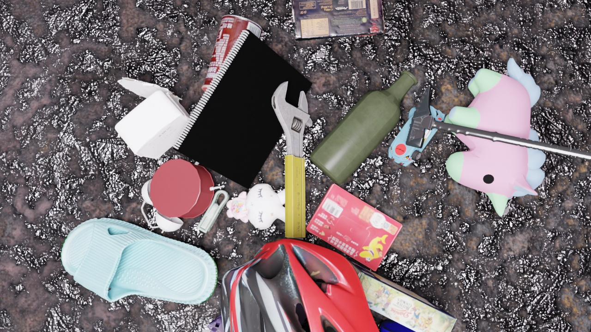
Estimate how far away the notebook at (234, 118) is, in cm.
66.4
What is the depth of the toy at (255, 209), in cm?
69.0
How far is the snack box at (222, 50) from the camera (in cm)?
68.5
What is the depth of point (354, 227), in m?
0.685
